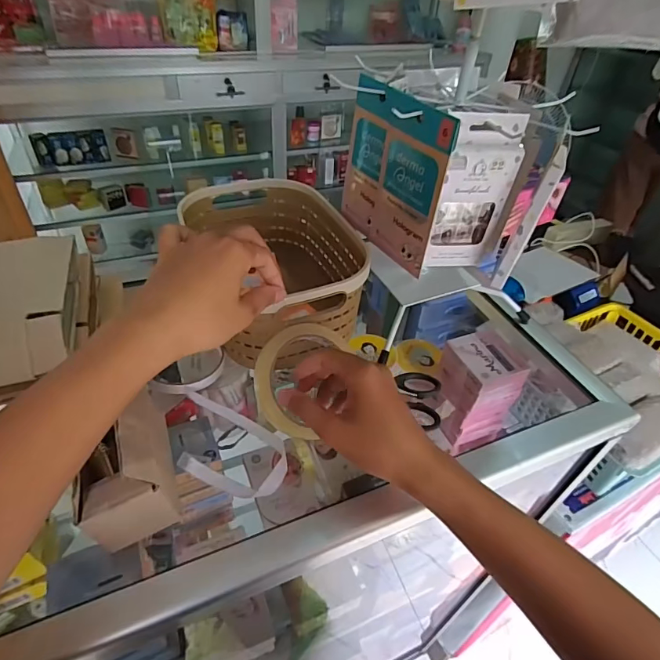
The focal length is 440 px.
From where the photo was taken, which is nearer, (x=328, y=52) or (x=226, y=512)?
(x=226, y=512)

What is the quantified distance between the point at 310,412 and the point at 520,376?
0.324 metres

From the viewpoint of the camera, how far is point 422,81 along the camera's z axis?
1.423 feet

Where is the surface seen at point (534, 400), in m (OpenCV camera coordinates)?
(0.306, 0.105, 0.657)

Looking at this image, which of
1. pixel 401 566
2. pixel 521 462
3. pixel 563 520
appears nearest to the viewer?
pixel 521 462

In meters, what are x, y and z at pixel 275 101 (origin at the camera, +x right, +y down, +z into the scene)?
(-0.201, -0.842, 1.623)

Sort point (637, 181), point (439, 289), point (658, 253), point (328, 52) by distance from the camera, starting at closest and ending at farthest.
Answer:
point (439, 289), point (658, 253), point (328, 52), point (637, 181)

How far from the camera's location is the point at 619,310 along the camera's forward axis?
825 millimetres

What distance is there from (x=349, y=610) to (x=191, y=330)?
3.700ft

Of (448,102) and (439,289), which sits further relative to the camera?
(439,289)

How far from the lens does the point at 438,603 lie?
1.069 meters

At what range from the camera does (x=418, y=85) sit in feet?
1.426

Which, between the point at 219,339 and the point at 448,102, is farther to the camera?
the point at 448,102

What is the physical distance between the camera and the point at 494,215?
39.9 centimetres

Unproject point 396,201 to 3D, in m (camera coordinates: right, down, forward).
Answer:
(0.061, -0.119, 0.407)

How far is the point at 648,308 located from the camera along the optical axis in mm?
929

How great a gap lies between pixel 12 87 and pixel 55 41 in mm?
360

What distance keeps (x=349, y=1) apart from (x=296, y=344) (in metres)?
2.038

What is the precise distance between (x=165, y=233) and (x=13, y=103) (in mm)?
1526

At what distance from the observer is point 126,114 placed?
5.218 feet

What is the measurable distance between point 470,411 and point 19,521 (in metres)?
0.466

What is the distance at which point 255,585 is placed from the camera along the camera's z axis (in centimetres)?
31.3

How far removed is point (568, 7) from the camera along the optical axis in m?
0.270
